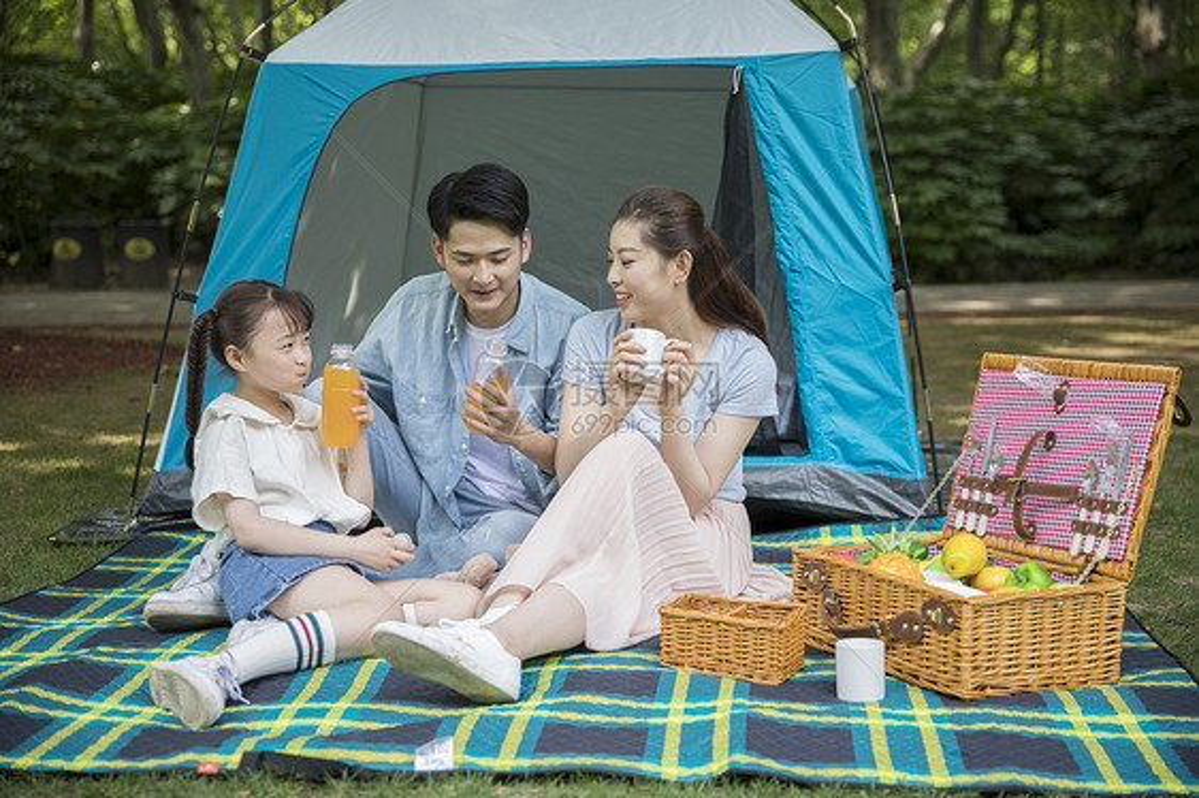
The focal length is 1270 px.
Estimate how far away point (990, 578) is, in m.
2.434
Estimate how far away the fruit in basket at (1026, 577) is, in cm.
234.0
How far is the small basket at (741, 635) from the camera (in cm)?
239.6
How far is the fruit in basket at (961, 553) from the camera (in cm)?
249.4
